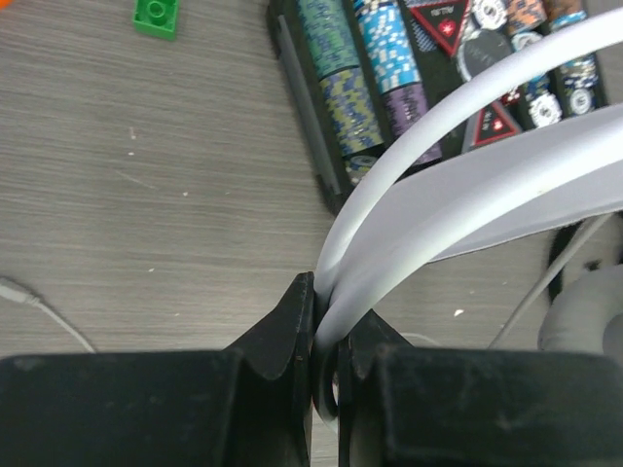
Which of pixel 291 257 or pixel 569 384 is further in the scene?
pixel 291 257

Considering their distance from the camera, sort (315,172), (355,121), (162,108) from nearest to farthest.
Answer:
1. (355,121)
2. (162,108)
3. (315,172)

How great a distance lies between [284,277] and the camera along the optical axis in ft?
1.326

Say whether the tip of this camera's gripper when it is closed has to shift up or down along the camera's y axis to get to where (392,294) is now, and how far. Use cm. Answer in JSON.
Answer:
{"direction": "down", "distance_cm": 4.4}

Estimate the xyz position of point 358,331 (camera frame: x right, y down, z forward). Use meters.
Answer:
(0.011, 0.022, 0.094)

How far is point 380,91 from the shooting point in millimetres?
368

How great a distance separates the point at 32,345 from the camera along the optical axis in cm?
35.2

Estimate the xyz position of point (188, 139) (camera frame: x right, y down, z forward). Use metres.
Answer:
(-0.109, -0.084, 0.381)

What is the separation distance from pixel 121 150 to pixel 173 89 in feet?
0.232

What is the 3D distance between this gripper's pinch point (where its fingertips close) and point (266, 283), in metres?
0.256

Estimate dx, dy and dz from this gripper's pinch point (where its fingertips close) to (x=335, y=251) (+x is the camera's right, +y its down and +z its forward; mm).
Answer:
(2, -14, -34)

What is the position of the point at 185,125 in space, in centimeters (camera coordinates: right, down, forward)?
(-11.2, -9.7, 38.0)

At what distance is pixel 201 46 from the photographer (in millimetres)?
383

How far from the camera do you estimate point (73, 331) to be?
1.172 ft

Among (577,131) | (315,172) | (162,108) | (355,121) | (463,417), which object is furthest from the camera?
(315,172)

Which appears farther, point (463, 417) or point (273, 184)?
point (273, 184)

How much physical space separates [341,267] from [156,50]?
340mm

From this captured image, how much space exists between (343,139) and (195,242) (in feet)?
0.525

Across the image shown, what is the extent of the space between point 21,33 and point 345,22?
0.860 ft

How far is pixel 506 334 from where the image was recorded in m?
0.464

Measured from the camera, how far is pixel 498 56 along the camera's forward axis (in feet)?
1.293

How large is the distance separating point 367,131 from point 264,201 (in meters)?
0.116

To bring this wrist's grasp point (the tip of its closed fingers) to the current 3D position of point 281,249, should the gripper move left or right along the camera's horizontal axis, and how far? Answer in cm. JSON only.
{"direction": "left", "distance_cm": 3.2}

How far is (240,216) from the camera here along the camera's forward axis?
1.289 feet

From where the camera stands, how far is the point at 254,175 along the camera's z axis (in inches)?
15.57

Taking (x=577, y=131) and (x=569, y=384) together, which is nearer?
(x=569, y=384)

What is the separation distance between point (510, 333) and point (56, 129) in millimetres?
496
